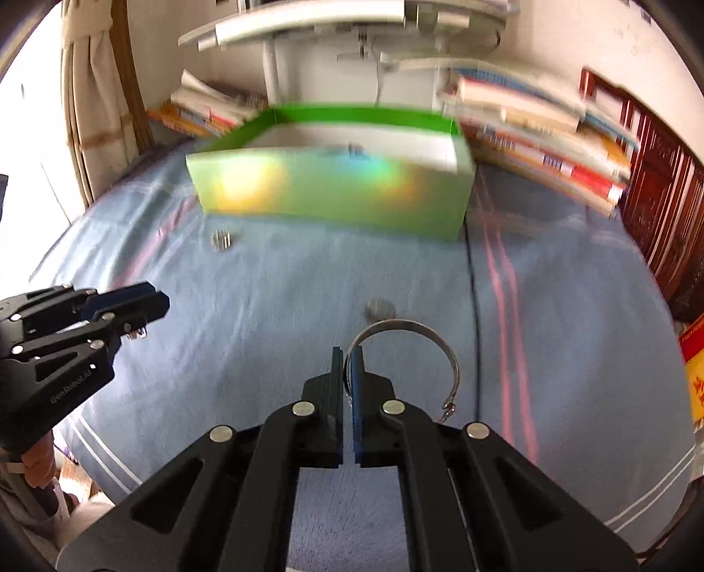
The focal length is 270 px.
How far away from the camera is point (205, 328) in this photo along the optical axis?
0.590 ft

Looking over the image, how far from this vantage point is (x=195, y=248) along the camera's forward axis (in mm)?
240

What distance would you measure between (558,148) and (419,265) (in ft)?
0.932

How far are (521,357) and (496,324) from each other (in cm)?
3.1

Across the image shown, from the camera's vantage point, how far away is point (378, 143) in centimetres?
34.9

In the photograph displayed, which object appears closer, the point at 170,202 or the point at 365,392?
the point at 365,392

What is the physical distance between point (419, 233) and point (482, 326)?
0.330 ft

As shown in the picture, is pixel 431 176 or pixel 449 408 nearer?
pixel 449 408

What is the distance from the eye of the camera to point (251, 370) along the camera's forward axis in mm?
159

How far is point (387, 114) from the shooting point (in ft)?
1.056

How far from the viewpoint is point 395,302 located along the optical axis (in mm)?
191

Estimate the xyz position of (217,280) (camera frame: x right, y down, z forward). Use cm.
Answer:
(-11.1, -0.5, 21.1)

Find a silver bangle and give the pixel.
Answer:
[423, 331]

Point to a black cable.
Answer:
[473, 298]

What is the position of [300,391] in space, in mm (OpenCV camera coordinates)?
(-28, 62, 150)

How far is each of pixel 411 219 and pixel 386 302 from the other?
3.13 inches

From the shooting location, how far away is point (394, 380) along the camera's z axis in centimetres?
15.3

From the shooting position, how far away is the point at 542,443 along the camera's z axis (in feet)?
0.372

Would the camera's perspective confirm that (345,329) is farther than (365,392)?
Yes
